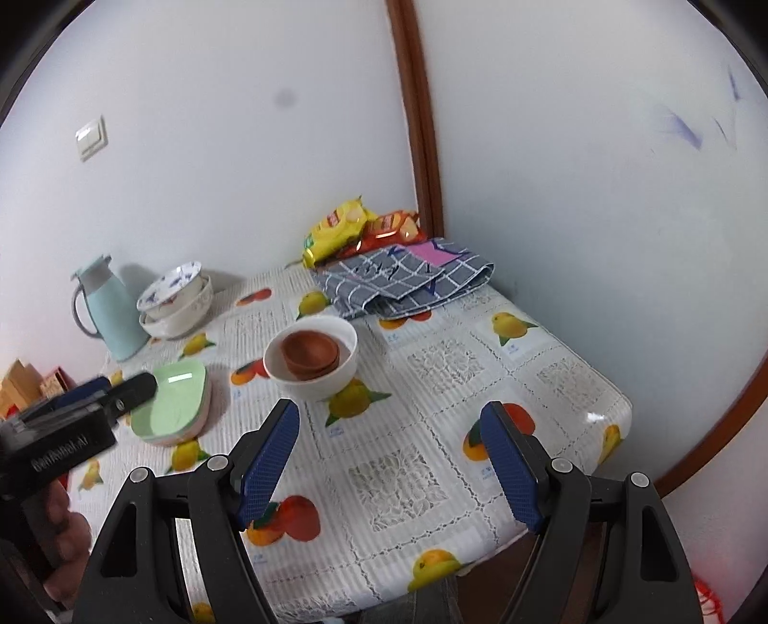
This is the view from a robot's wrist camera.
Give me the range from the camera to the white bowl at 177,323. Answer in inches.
Depth: 18.6 in.

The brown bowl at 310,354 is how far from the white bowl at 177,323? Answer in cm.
Just about 33.7 cm.

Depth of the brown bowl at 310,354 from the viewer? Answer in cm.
That's 36.5 cm.

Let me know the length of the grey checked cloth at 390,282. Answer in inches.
It's about 10.6 in long.

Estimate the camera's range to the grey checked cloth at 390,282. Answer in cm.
49.6 cm, roughly.

